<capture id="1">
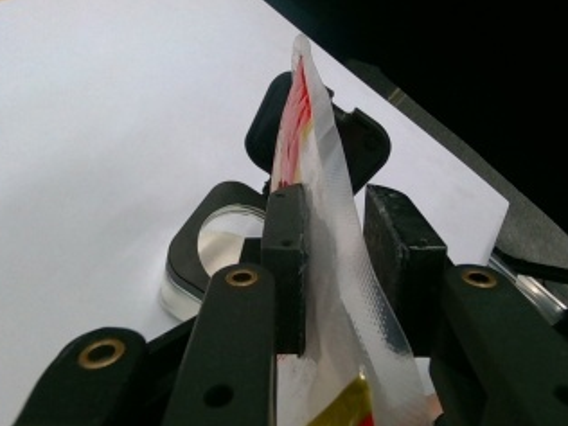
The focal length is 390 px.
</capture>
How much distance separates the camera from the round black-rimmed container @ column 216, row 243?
approximately 30.7 centimetres
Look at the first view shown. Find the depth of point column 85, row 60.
approximately 34.6 centimetres
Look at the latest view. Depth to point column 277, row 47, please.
approximately 43.7 centimetres
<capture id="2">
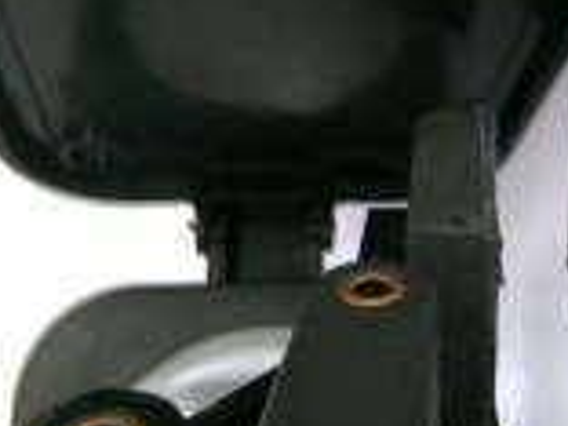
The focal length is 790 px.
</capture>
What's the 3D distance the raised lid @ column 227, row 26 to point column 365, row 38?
approximately 1.6 centimetres
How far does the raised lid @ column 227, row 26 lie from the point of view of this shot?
approximately 9.3 centimetres
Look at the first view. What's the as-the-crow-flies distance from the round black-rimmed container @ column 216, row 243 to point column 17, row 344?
approximately 14.0 centimetres
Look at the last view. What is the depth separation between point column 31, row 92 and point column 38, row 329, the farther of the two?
approximately 11.0 centimetres
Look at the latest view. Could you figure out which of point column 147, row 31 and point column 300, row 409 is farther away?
point column 147, row 31
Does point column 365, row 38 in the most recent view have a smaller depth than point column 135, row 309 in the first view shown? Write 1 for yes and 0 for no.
1
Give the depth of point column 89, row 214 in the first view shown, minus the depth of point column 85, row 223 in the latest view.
6.5 centimetres
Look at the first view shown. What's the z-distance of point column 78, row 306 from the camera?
approximately 26.0 centimetres
